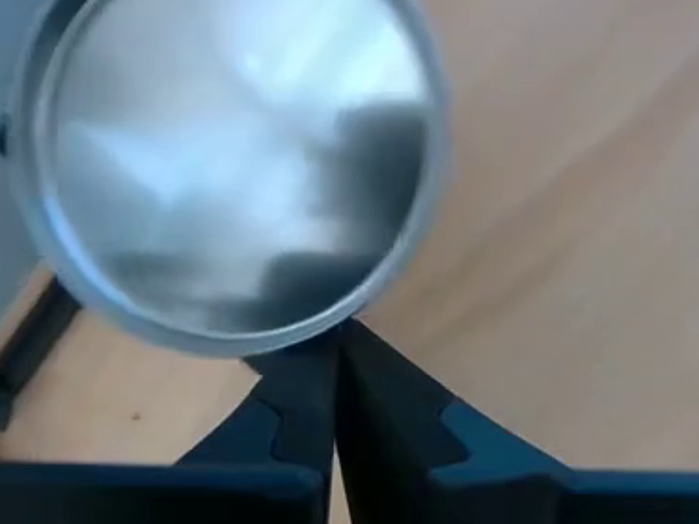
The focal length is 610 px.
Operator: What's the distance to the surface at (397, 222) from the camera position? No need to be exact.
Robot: 109mm or so.
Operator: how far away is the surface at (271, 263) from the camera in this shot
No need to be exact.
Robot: Looks like 110mm.
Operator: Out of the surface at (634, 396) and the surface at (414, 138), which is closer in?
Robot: The surface at (414, 138) is closer to the camera.
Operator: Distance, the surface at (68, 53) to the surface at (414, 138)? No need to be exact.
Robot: That's roughly 67mm.
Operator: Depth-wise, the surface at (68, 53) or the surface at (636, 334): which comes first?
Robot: Looks like the surface at (68, 53).
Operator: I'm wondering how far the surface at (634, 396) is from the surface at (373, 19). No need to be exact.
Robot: My estimate is 138mm.
